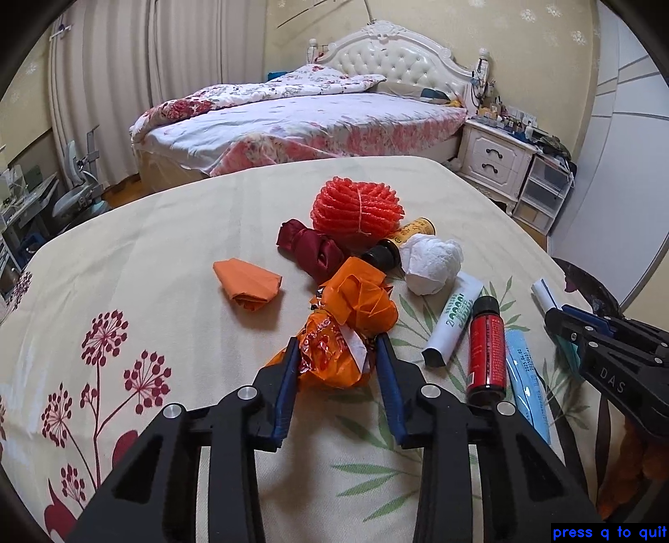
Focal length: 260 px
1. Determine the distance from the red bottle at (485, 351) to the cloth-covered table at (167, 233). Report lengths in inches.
11.5 inches
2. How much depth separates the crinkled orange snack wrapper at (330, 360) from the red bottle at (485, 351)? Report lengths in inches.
0.9 inches
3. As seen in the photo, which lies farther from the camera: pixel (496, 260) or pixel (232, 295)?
pixel (496, 260)
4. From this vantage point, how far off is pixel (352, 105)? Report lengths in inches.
35.4 inches
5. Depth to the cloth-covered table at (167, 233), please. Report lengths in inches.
8.8 inches
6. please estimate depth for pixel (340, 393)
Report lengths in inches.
5.0 inches
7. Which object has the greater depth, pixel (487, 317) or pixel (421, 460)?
pixel (487, 317)
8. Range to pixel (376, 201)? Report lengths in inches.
7.4 inches
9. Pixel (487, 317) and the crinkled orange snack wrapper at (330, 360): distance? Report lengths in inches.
4.1 inches
